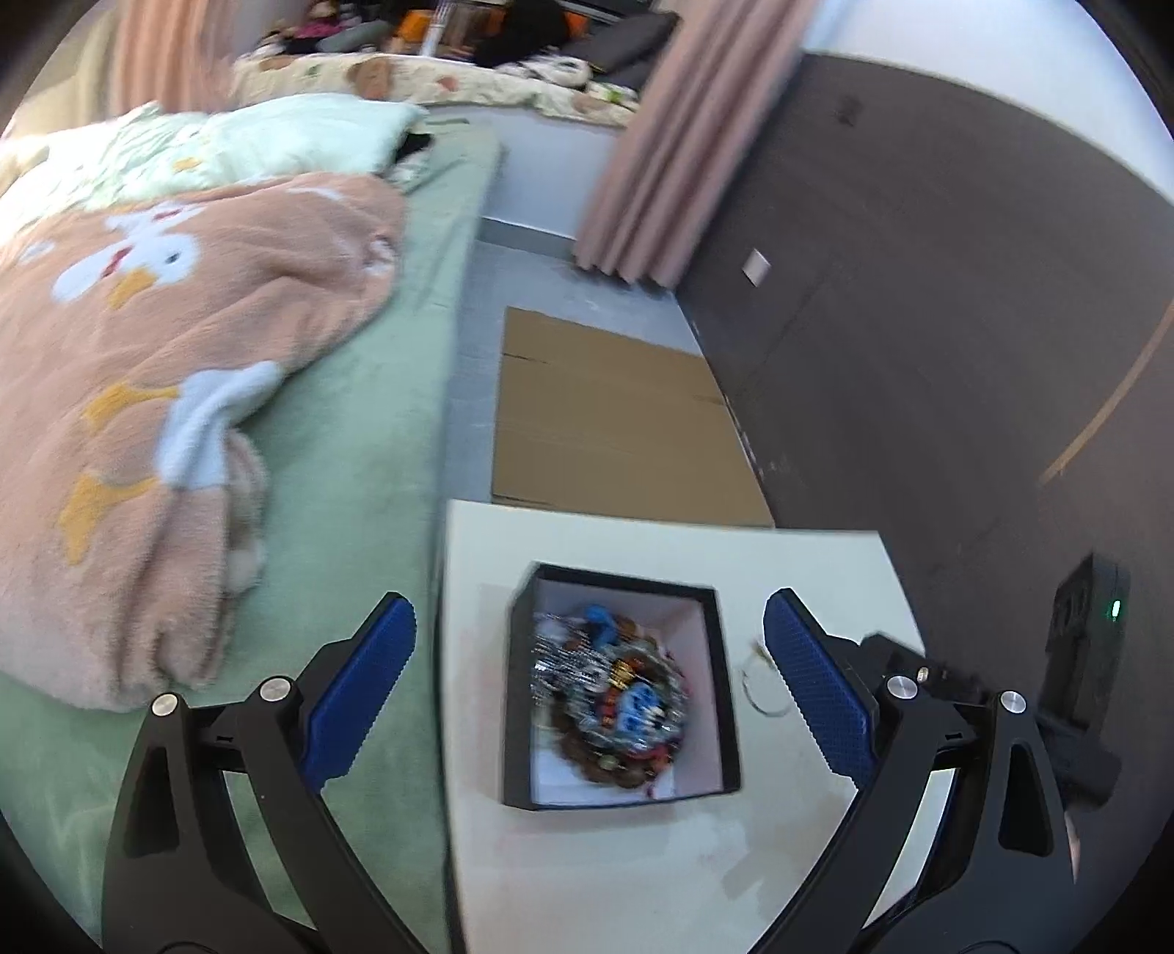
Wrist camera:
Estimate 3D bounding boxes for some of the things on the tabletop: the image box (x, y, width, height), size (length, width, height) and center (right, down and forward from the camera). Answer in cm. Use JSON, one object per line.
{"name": "black open box", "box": [502, 564, 239, 247], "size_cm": [12.1, 11.3, 6.1], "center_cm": [1.5, 11.4, 21.2]}

